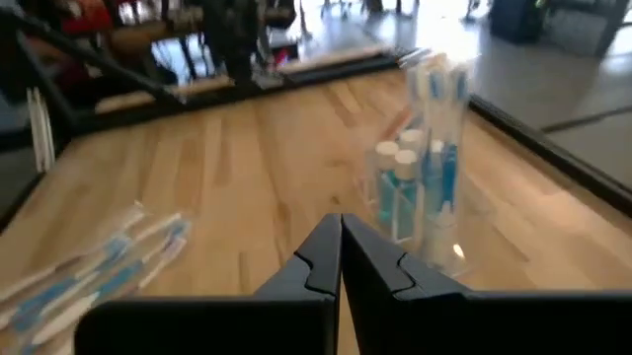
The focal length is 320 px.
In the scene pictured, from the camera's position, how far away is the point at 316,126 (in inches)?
21.94

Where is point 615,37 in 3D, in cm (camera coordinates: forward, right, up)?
(250.1, 237.1, 107.4)

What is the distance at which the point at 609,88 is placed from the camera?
2.079m

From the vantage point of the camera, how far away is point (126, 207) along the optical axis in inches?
17.42

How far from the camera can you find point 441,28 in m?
3.491

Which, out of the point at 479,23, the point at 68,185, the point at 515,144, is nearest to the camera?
the point at 515,144

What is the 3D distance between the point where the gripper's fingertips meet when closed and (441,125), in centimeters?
19.6

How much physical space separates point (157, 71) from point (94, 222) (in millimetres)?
1411

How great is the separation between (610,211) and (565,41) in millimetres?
3290

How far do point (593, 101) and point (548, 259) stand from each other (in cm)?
233.6

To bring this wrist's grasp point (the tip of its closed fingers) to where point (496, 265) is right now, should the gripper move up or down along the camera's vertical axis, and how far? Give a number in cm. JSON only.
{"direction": "down", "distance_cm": 6.9}

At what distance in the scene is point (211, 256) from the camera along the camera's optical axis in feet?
1.169

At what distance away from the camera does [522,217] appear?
34.6 centimetres

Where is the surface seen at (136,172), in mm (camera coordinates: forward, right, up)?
(515, -287, 4)

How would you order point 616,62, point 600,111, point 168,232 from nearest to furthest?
point 168,232
point 600,111
point 616,62

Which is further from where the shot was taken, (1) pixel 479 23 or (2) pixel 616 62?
(1) pixel 479 23

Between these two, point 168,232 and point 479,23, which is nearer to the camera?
point 168,232

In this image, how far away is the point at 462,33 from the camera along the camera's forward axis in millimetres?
3295

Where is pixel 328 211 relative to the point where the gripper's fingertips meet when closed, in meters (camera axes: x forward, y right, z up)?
(0.281, 0.006, -0.027)

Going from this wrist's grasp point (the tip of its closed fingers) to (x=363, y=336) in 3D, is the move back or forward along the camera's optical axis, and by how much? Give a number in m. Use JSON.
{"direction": "back", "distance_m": 0.030}

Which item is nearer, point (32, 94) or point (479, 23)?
point (32, 94)

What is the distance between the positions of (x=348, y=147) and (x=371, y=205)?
0.440 feet

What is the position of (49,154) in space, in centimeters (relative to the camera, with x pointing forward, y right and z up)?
(56.7, -47.3, 3.6)

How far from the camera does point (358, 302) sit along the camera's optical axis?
8.2cm

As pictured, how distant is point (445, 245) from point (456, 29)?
3777 mm

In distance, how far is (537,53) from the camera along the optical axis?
2.670 metres

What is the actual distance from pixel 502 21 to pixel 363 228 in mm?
3642
